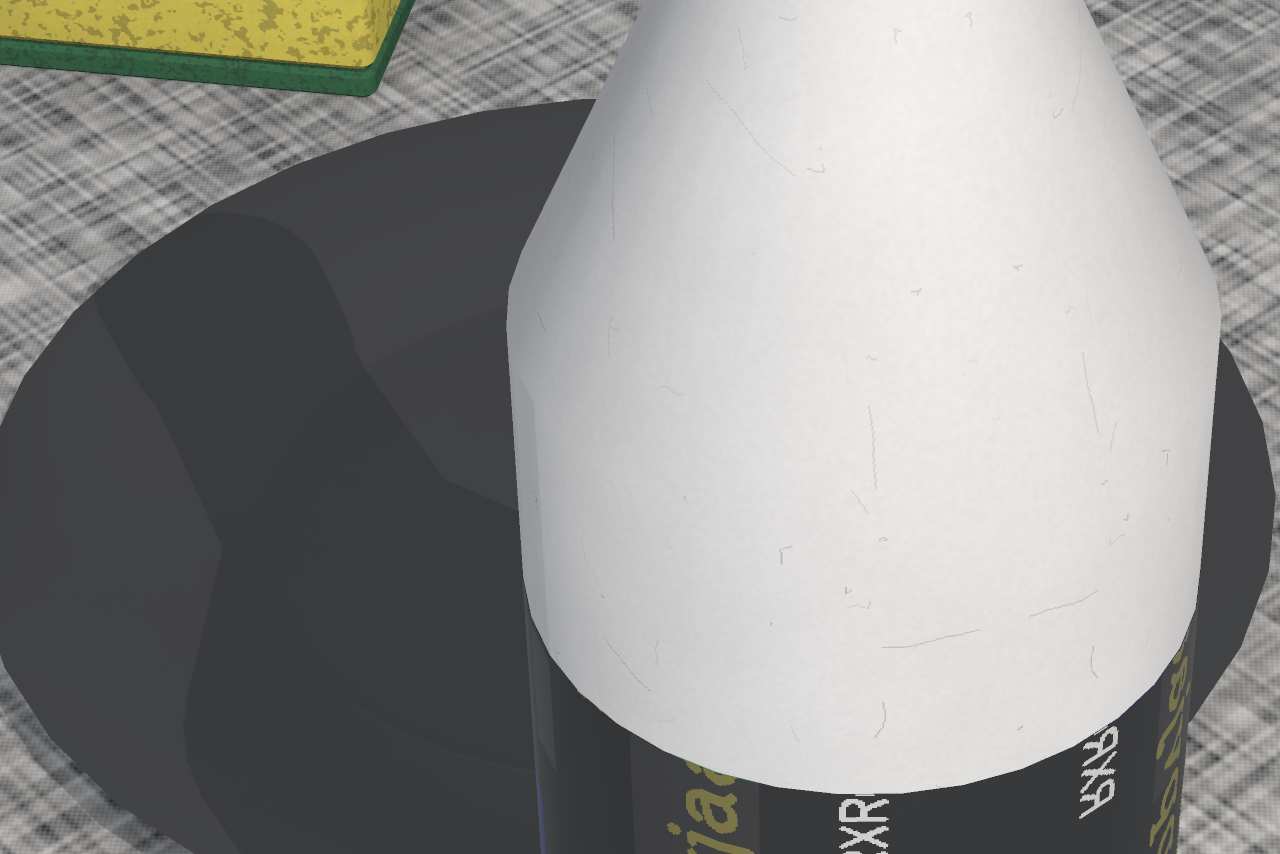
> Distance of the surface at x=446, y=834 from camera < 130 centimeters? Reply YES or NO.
YES
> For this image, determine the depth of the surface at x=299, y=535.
66.2 centimeters
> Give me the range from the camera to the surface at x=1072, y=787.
41.5 centimeters
